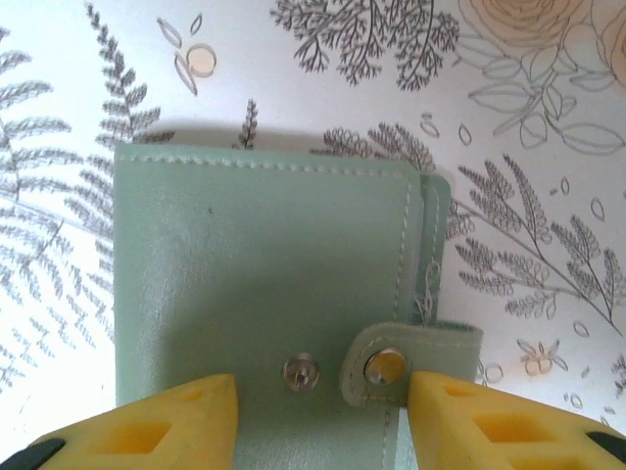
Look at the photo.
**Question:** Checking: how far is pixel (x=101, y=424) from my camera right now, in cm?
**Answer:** Maybe 6.8 centimeters.

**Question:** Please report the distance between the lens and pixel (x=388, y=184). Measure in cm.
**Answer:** Approximately 9.4 centimeters.

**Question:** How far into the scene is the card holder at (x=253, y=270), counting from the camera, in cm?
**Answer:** About 9.5 centimeters.

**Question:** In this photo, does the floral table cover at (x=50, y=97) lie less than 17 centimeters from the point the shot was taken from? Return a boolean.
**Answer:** true

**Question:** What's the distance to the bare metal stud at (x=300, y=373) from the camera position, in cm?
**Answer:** Estimated at 9.7 centimeters.

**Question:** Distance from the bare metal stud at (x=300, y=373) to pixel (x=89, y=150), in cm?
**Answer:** Around 7.6 centimeters, point to point.

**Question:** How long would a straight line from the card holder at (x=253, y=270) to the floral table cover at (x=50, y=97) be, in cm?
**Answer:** Just about 6.5 centimeters.

